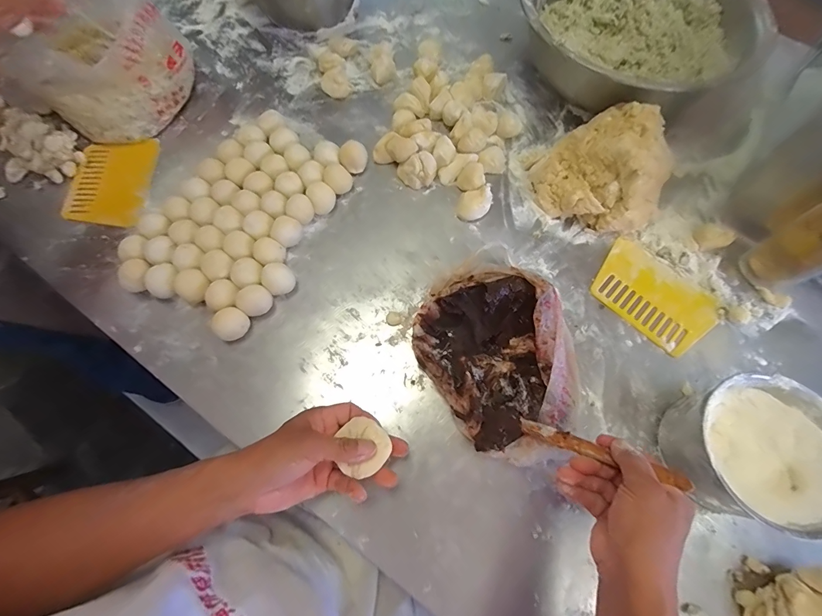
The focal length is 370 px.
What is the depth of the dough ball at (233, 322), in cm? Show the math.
Edge pixels: (210, 324), (250, 324)
Real size ≈ 5.3 cm
Size in the image = 250 - 210 = 40 px
Depth = focal length × real size / size in the image = 370 × 5.3 / 40 = 49.0 cm
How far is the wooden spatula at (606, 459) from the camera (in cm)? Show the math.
Edge pixels: (521, 427), (692, 485)
Real size ≈ 19.2 cm
Size in the image = √((692 - 521)² + (485 - 427)²) = 181 px
Depth = focal length × real size / size in the image = 370 × 19.2 / 181 = 39.2 cm
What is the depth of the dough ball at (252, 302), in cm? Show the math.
Edge pixels: (235, 300), (273, 300)
Real size ≈ 5.2 cm
Size in the image = 273 - 235 = 38 px
Depth = focal length × real size / size in the image = 370 × 5.2 / 38 = 50.6 cm
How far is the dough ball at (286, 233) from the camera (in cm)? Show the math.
Edge pixels: (274, 220), (300, 240)
Real size ≈ 4.8 cm
Size in the image = √((300 - 274)² + (240 - 220)²) = 33 px
Depth = focal length × real size / size in the image = 370 × 4.8 / 33 = 53.8 cm
